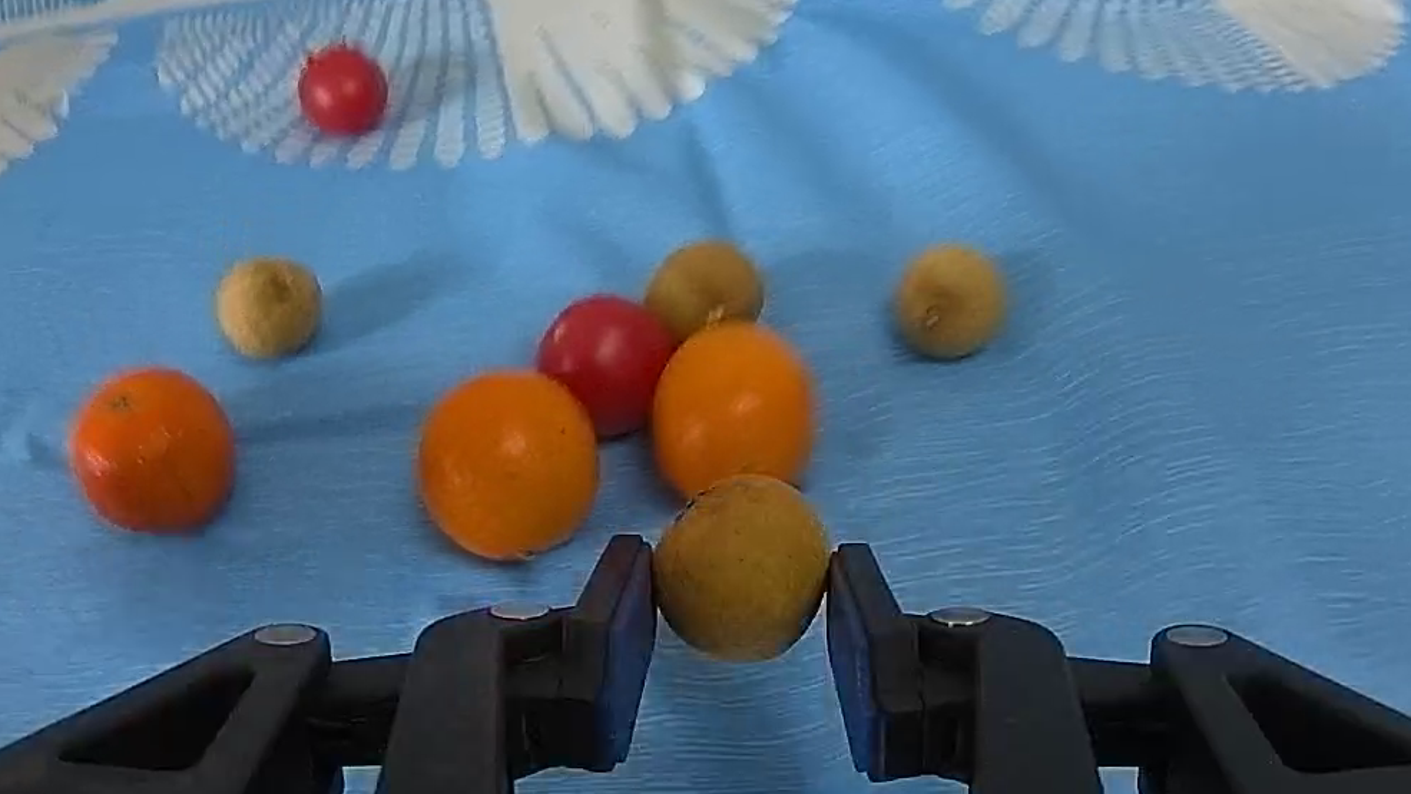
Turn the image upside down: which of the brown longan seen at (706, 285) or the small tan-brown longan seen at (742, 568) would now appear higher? The small tan-brown longan
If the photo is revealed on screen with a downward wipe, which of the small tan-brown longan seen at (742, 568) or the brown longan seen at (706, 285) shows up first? The brown longan
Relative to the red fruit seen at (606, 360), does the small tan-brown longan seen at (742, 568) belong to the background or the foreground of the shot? The foreground
